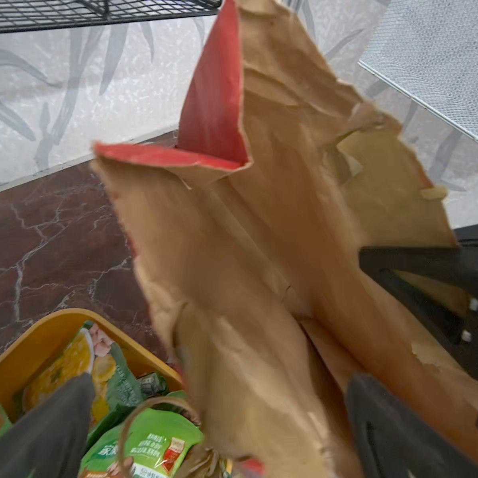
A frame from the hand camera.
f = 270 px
To bring the jaws onto the condiment packets at (151, 442) vertically in the wrist view, the gripper should travel 17.0 centimeters down.
Right now, the yellow tray at (33, 352) is 28.8 centimeters from the gripper tips.
The side-to-side move that centers the gripper on the condiment packets at (151, 442) is 5.9 centimeters left.
In the gripper's forward direction, the gap from the tips to the condiment packets at (151, 442) measures 7.2 centimeters.
